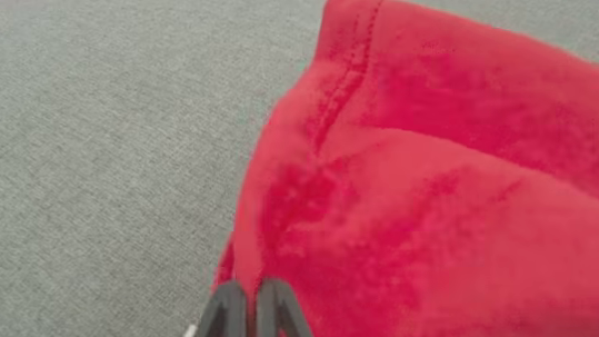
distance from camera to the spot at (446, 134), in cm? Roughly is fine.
About 17cm from the camera.
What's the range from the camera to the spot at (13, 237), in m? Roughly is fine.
It's about 0.21m away.
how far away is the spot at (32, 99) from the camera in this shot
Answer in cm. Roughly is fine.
I'd say 27cm.
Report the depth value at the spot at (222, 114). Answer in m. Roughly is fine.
Depth: 0.24m.
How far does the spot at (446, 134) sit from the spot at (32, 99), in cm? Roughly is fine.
Approximately 21cm.
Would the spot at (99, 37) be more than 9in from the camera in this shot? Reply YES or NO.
YES.
